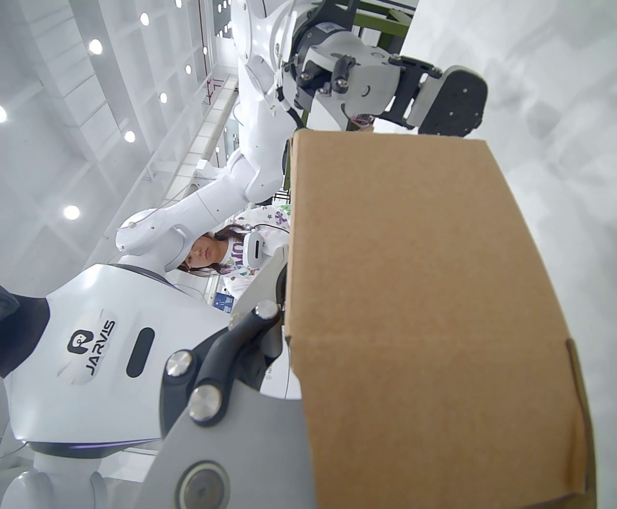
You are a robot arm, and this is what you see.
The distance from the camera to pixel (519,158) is 8 inches.
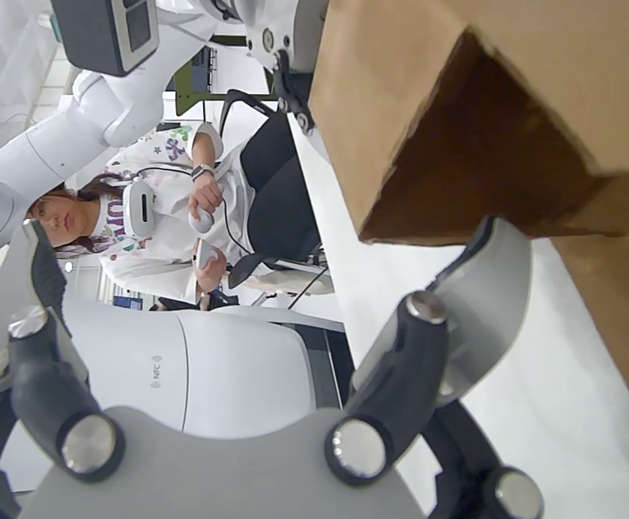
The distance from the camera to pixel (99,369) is 16 inches.
